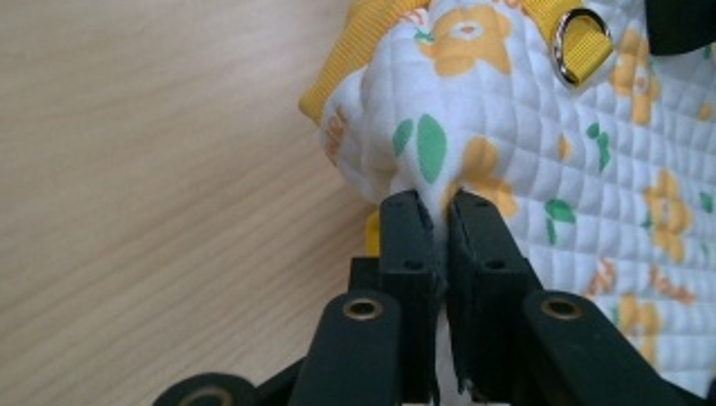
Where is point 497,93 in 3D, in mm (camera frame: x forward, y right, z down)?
(109, 32, -25)

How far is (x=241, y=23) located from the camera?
318mm

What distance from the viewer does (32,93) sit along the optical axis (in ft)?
0.866

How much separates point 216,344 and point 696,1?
20.4 cm

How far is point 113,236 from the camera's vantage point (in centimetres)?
21.6

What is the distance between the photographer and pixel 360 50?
149 mm

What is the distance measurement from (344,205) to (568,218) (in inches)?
4.96

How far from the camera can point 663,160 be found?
162 mm

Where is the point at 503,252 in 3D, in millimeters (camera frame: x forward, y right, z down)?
(78, 24, 8)

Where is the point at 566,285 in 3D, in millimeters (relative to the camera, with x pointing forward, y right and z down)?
(120, 53, 21)

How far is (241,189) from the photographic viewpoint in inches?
9.31

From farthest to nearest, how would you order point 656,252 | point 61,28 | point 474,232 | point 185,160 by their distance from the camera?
point 61,28 → point 185,160 → point 656,252 → point 474,232

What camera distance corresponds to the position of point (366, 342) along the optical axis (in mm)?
63

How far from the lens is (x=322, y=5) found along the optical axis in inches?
13.32

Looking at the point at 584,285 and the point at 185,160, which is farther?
the point at 185,160

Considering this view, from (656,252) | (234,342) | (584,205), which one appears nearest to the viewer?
(584,205)

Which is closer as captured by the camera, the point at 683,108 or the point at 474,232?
the point at 474,232

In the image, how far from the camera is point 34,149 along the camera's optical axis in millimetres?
241

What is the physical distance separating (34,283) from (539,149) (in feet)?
0.651

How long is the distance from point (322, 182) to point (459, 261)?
6.45 inches

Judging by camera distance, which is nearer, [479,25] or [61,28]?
[479,25]

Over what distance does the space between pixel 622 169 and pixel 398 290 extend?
0.105 meters
